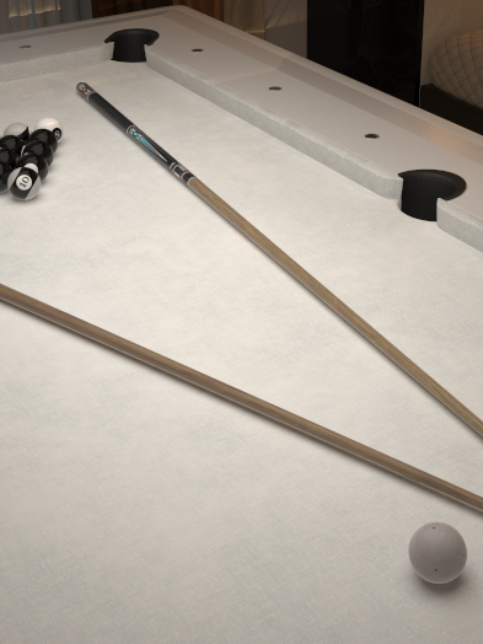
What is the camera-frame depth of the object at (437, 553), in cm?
106.6
